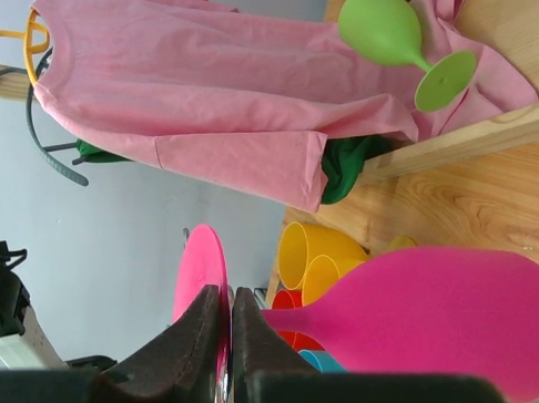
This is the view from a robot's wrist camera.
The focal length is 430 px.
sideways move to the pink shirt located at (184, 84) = left by 7 cm
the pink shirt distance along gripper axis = 38 cm
